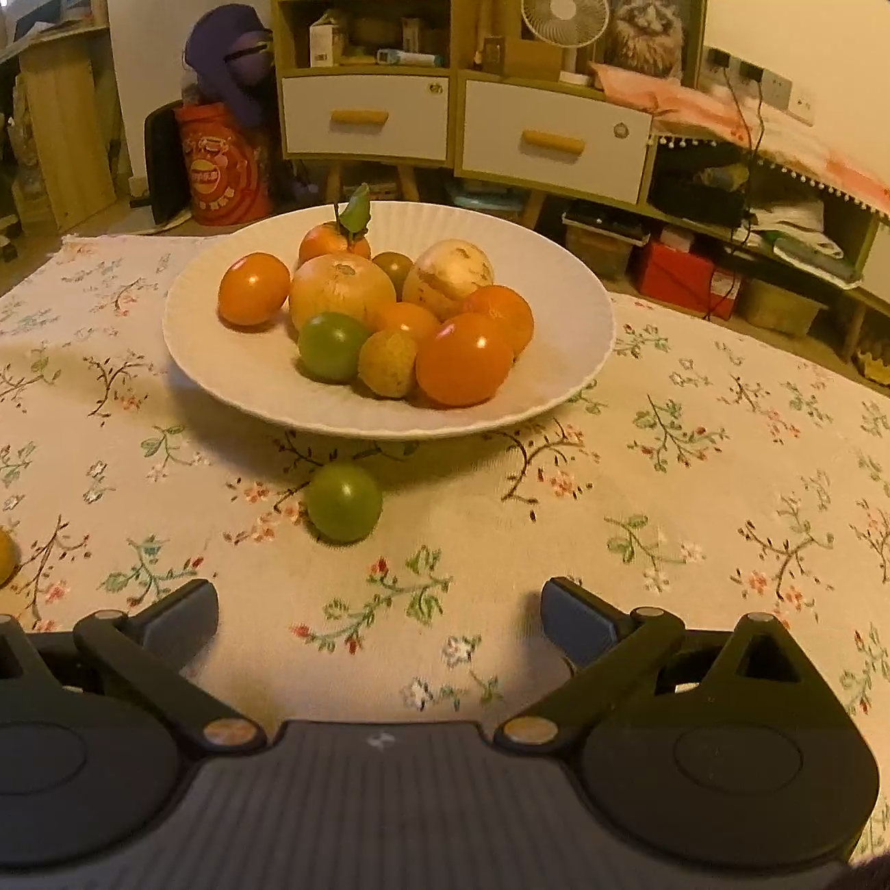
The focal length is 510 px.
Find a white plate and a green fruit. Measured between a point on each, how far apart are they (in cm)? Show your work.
White plate: at (576, 322), depth ~ 21.6 cm
Green fruit: at (344, 502), depth ~ 16.8 cm
Offset across the image ~ 12.9 cm
Depth offset = 21.6 - 16.8 = 4.8 cm
Distance = sqrt(offset across the image**2 + depth offset**2) = sqrt(12.9**2 + 4.8**2) = 13.8 cm
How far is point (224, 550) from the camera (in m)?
0.177
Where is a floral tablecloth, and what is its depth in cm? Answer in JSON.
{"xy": [692, 521], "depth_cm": 17.4}
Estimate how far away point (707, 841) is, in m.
0.032
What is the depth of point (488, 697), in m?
0.134
